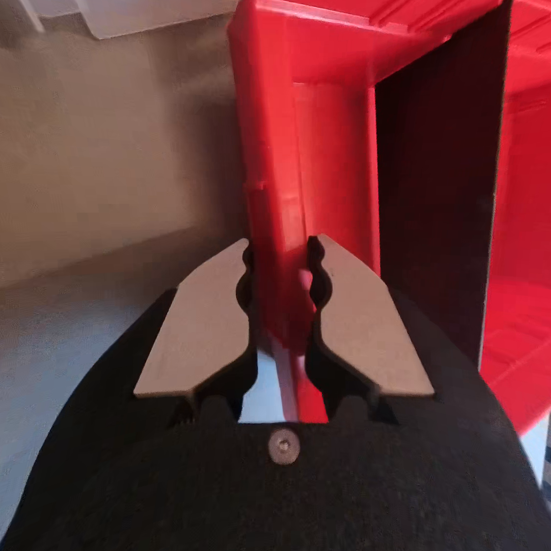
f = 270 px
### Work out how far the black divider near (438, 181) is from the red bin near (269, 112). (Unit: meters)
0.107 m

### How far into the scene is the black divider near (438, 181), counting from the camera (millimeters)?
148 mm

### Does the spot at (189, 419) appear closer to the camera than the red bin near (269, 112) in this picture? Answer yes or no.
yes

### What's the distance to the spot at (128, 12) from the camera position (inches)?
4.7 in

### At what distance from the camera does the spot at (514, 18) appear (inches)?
4.8 in

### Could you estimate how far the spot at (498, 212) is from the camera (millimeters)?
272 mm

